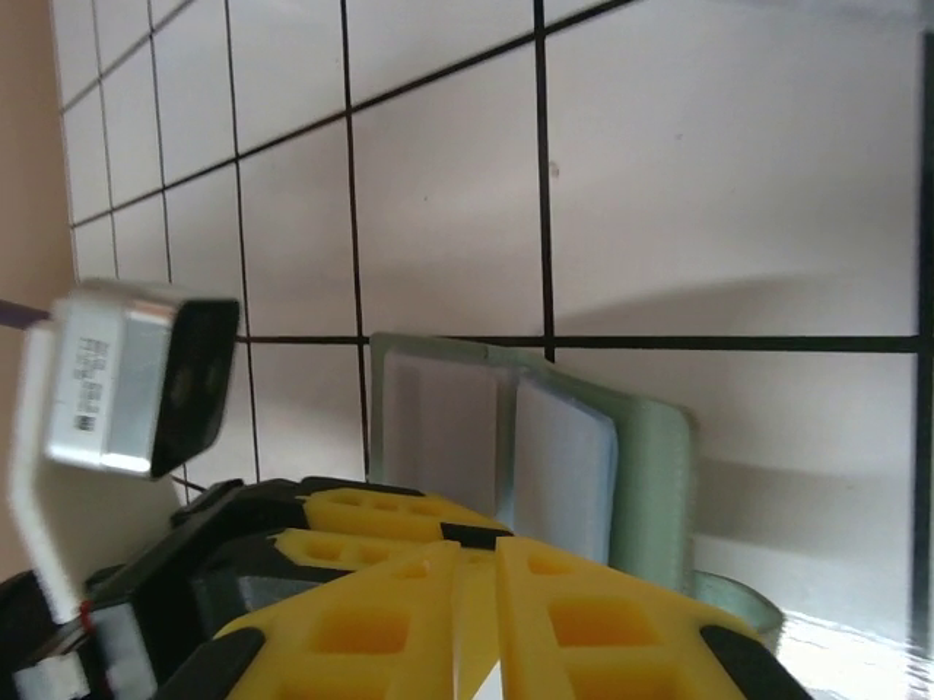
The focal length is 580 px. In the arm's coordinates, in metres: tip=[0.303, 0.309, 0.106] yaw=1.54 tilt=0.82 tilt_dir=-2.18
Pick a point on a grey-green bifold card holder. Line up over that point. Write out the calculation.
Grey-green bifold card holder: pixel (581, 465)
Going straight down, the gripper lands at: (696, 462)
Error right in the image ~ -0.029 m
Error up in the image ~ -0.003 m
Image right, in the arm's axes = (cos(yaw), sin(yaw)) = (cos(1.54), sin(1.54)) = (0.031, 1.000)
Image up, in the arm's axes = (-sin(yaw), cos(yaw)) = (-1.000, 0.031)
Move = error right * image right + error up * image up = -0.029 * (0.031, 1.000) + (-0.003) * (-1.000, 0.031) = (0.002, -0.029) m
New position = tip + move = (0.303, 0.309) + (0.002, -0.029) = (0.305, 0.280) m
Distance to move = sqrt(0.002**2 + (-0.029)**2) = 0.029 m
Lined up already (within 0.02 m)? 0.029 >= 0.02, so no
